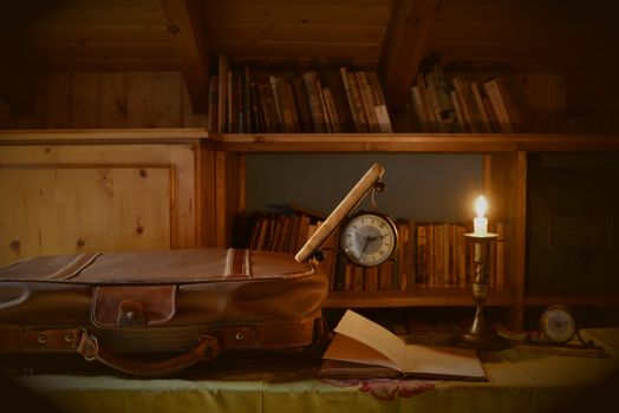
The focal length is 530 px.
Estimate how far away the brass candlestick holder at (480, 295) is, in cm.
143.1
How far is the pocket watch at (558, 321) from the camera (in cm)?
139.6
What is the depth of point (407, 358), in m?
1.242
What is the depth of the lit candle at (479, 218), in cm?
142.9
